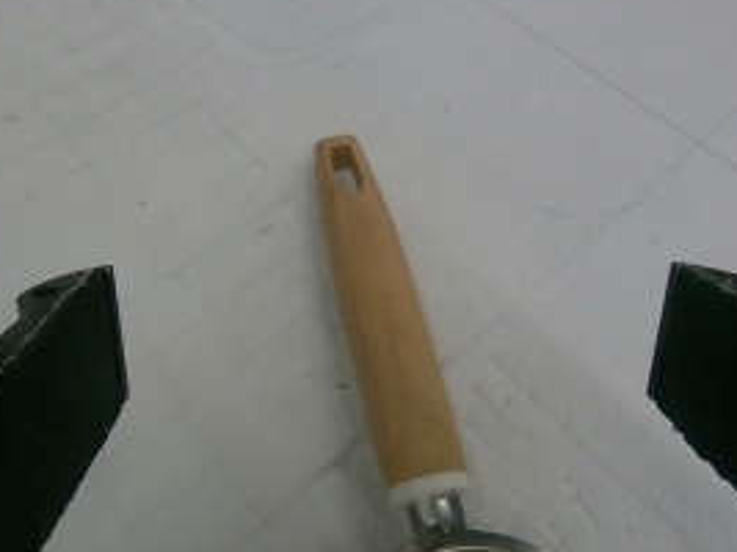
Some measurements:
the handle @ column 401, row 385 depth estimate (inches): 6.0
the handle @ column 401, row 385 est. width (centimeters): 2.1
